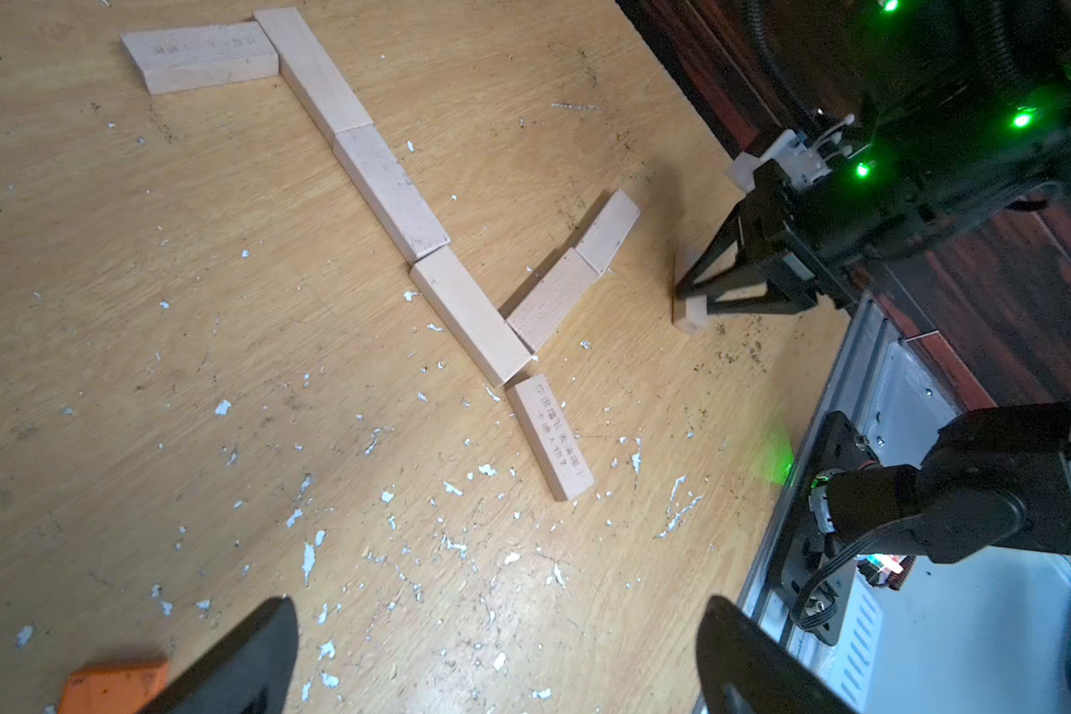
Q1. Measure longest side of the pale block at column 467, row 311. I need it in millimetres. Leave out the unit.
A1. 90

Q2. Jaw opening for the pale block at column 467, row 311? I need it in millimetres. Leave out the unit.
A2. 32

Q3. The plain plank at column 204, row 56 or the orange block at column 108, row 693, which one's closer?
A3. orange block

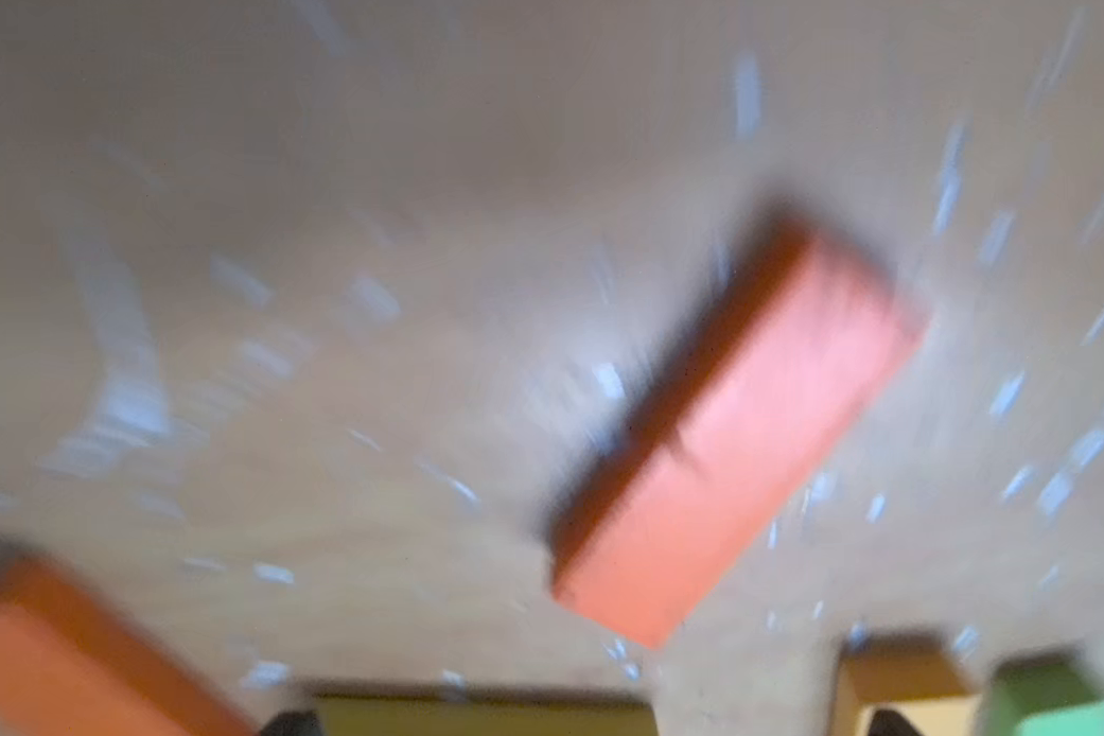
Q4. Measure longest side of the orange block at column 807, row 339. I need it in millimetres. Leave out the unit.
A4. 88

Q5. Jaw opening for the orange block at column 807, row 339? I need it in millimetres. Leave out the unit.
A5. 33

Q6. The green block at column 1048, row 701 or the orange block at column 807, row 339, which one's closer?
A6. orange block

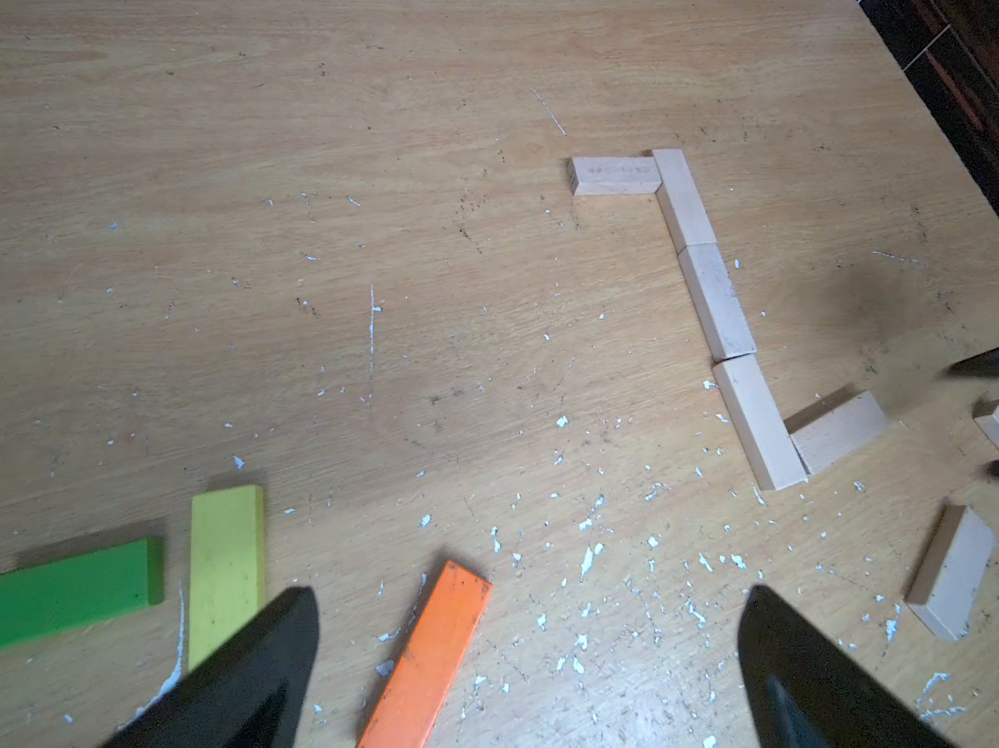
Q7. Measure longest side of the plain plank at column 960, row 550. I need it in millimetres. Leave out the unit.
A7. 93

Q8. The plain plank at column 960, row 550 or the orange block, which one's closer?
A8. orange block

